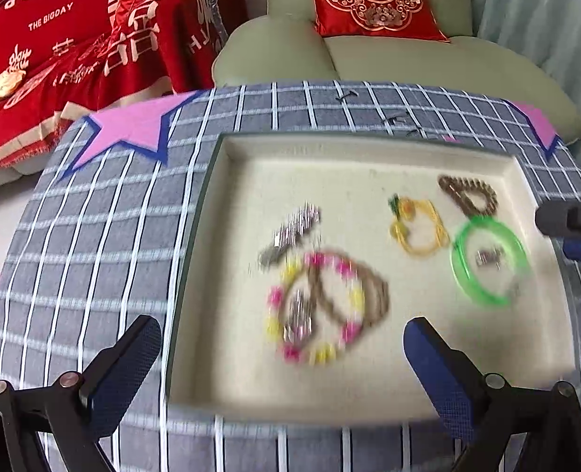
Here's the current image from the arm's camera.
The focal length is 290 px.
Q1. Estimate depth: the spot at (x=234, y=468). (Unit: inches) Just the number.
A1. 5.4

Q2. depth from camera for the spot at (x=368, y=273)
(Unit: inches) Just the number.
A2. 7.7

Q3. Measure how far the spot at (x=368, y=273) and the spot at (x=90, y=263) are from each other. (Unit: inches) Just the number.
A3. 9.0

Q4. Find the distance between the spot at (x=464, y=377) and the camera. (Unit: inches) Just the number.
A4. 2.6

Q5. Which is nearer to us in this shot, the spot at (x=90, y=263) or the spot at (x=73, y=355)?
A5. spot at (x=73, y=355)

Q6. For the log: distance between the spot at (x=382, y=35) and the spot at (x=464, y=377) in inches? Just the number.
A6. 34.5

